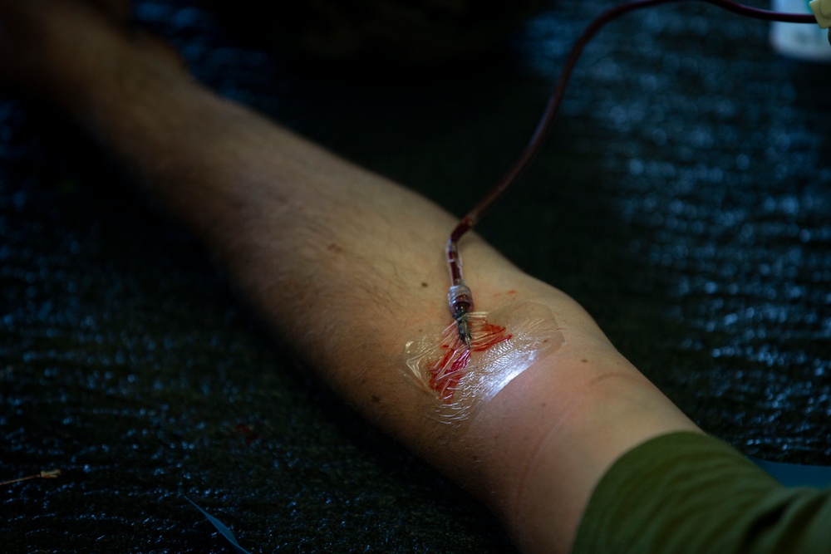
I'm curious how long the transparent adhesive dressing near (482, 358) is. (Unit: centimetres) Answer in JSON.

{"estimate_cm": 6.5}

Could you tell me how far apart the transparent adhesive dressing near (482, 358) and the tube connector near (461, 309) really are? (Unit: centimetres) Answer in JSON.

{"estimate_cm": 3.0}

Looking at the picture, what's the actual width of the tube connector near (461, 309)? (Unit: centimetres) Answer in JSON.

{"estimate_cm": 1.0}

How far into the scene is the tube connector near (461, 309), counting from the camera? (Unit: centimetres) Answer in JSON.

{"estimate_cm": 49.1}

